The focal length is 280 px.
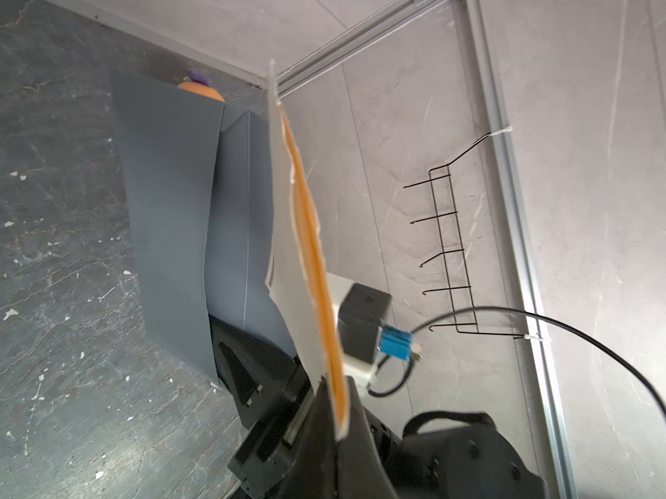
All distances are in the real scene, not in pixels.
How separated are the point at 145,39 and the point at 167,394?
0.54 meters

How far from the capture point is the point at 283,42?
595mm

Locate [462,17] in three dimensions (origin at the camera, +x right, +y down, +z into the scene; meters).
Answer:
(0.253, -0.424, 0.523)

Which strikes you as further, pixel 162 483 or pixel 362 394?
pixel 362 394

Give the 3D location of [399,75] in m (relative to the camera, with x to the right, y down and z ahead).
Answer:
(0.149, -0.363, 0.605)

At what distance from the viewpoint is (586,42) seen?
1.455 ft

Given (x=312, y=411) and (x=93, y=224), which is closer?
(x=312, y=411)

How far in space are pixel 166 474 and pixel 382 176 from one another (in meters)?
0.64

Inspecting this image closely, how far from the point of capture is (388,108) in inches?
24.82

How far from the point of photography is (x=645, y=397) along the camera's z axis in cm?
48.9

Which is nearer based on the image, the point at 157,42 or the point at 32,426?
the point at 32,426

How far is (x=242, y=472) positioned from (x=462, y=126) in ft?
2.02

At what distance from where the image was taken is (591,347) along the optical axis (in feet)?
1.69

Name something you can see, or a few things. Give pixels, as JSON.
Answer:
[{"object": "grey envelope", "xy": [171, 206]}, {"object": "letter paper", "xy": [288, 242]}]

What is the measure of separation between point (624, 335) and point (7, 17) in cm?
99.1

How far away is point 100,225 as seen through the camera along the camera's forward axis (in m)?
0.38

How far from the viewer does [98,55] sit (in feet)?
1.29

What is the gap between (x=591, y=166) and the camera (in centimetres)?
46.9
